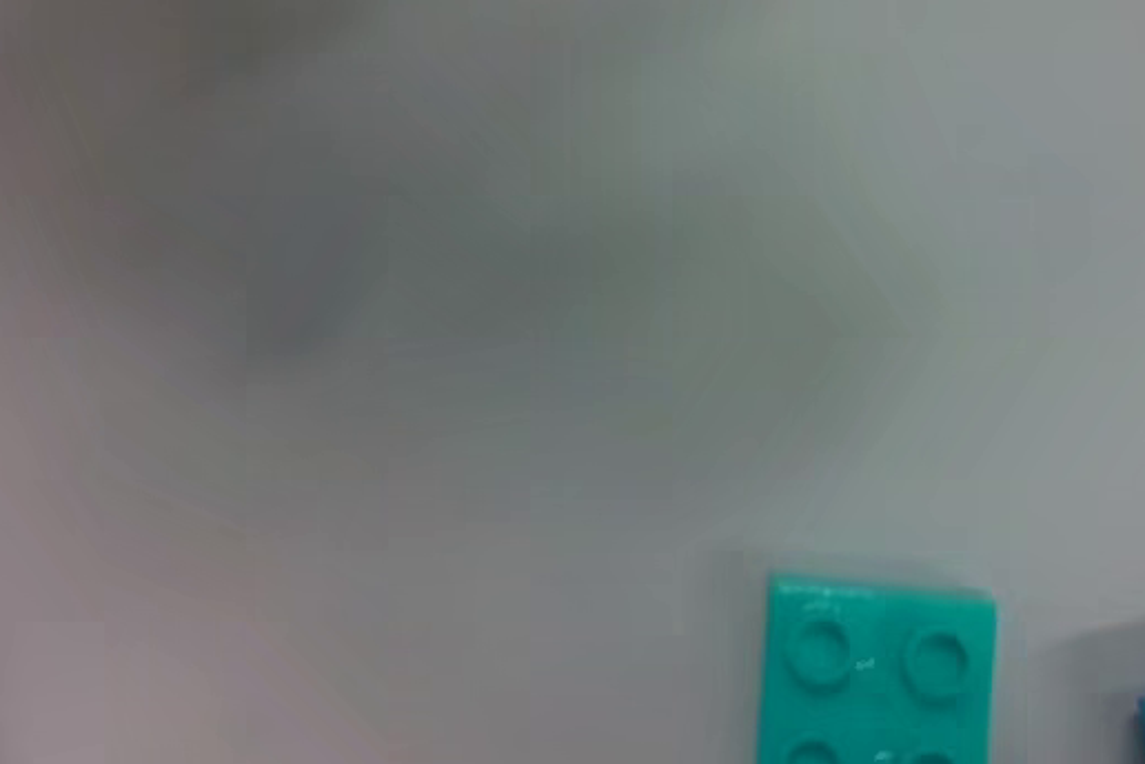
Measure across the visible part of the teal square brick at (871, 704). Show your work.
Physical span ≈ 3.1 cm
Edge pixels: (761, 697), (991, 713)
Apparent span = √((991 - 761)² + (713 - 697)²) = 231 px
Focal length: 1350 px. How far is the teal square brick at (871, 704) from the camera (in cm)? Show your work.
Depth = focal length × physical span / apparent span = 1350 × 3.1 / 231 = 18.1 cm
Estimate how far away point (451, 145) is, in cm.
20.4
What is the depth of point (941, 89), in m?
0.195
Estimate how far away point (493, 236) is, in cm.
20.2
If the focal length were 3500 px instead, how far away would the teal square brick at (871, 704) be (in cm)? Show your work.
Depth = focal length × physical span / apparent span = 3500 × 3.1 / 231 = 47.0 cm
